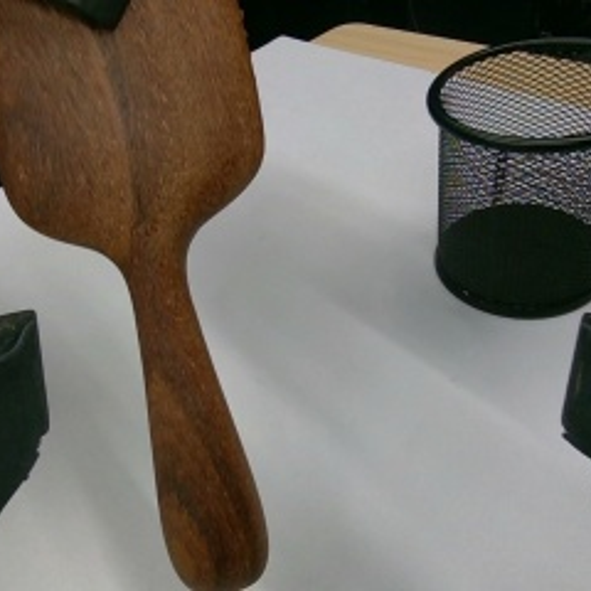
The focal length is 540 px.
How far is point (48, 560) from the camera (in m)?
0.226
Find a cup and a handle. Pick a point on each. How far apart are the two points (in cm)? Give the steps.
Cup: at (547, 107), depth ≈ 24.6 cm
Handle: at (215, 530), depth ≈ 14.8 cm
Gap across the image ≈ 21.1 cm
Depth gap = 24.6 − 14.8 = 9.8 cm
Total distance = √(gap across the image² + depth gap²) = √(21.1² + 9.8²) = 23.3 cm
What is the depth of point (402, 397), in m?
0.241
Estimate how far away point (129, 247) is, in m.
0.150
